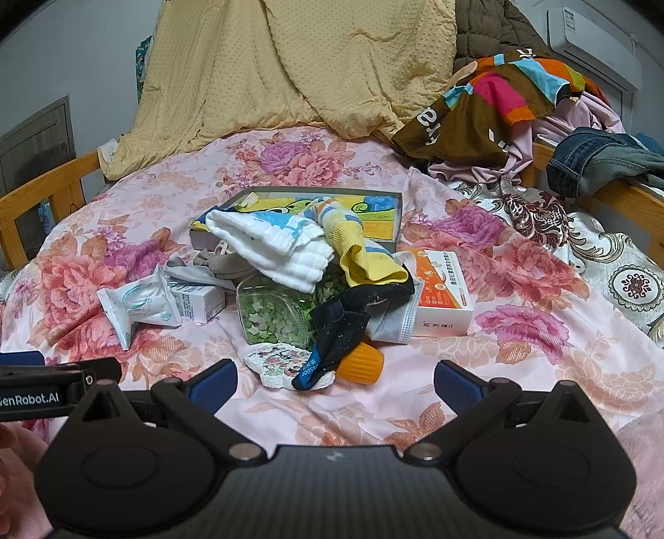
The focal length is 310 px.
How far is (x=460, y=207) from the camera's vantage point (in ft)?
1.727

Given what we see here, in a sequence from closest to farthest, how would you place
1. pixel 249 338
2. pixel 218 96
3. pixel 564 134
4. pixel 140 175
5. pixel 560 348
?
pixel 560 348 < pixel 249 338 < pixel 564 134 < pixel 140 175 < pixel 218 96

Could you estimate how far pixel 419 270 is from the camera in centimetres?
36.5

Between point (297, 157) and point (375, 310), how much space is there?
0.610 m

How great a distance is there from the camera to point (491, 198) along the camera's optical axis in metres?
0.516

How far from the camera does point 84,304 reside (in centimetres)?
28.6

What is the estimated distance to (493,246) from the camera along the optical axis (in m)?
0.429

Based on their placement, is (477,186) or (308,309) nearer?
(308,309)

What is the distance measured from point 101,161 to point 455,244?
0.910 m

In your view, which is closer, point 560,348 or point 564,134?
point 560,348

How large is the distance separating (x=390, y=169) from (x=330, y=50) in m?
0.573

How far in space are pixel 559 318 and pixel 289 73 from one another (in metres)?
1.001

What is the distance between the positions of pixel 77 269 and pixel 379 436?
1.406 feet

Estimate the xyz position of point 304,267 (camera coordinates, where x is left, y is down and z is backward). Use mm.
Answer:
(29, -19, -282)

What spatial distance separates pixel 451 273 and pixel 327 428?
9.40 inches

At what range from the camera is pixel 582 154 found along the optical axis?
0.348 meters

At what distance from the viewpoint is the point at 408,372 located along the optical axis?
0.912ft

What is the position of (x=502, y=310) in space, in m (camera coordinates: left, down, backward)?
(-0.196, 0.027, -0.324)

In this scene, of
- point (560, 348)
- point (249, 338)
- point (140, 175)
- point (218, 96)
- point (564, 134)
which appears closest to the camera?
point (560, 348)

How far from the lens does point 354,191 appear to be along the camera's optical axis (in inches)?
24.84

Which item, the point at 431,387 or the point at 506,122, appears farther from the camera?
the point at 506,122

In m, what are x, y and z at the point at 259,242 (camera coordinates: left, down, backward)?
(0.069, -0.042, -0.275)

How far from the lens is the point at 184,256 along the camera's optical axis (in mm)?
464
